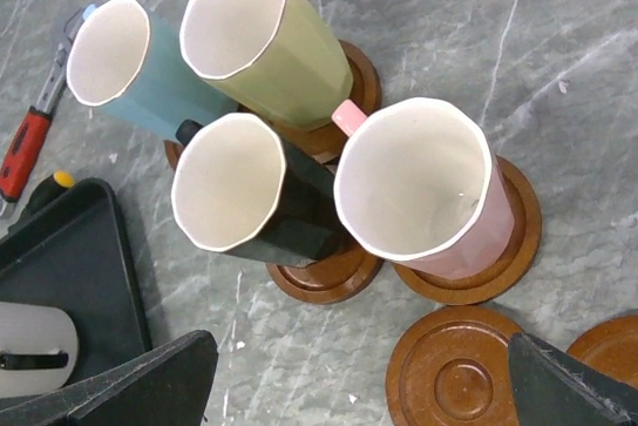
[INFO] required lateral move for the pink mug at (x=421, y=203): Right
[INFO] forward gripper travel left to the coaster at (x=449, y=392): 8.1 centimeters
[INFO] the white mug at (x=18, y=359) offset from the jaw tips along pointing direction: 14.2 centimeters
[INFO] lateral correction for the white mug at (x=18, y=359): Left
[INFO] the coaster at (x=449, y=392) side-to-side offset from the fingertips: Right: 5.2 centimeters
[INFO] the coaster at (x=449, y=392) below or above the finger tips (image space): Below
